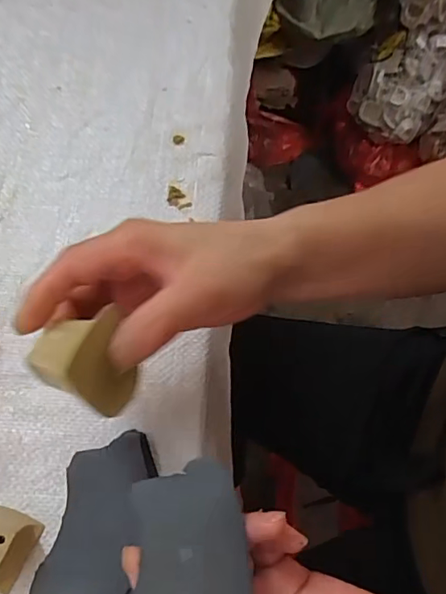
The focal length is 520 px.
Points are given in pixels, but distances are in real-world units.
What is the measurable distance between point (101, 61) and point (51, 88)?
4.5 centimetres

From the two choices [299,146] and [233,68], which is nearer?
[233,68]

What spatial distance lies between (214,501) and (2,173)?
302mm

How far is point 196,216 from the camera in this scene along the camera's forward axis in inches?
15.73

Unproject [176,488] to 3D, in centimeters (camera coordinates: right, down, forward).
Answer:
(-2.2, 9.0, 22.8)

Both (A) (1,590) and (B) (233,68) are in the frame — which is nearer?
(A) (1,590)

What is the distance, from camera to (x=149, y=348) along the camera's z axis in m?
0.240

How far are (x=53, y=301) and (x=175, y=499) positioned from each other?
109 millimetres

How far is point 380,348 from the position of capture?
0.499 m

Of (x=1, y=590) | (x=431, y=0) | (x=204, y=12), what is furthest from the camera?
(x=431, y=0)

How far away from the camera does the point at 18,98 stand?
444 millimetres

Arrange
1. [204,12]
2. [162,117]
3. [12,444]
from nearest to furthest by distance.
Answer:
[12,444]
[162,117]
[204,12]

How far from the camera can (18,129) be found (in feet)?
1.408

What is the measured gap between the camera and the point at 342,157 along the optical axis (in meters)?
1.328

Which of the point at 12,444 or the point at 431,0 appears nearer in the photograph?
the point at 12,444

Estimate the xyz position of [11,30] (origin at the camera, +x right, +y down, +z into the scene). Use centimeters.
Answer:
(-17.2, -20.5, 47.8)

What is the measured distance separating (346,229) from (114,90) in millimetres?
245

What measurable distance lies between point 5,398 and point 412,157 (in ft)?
3.854

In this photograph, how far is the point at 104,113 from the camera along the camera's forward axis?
438mm

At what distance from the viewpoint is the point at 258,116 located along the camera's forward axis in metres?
1.293

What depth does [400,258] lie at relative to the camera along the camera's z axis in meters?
0.316

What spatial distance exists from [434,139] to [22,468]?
114.8 centimetres

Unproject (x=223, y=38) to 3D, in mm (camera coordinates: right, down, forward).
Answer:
(0, -202, 483)
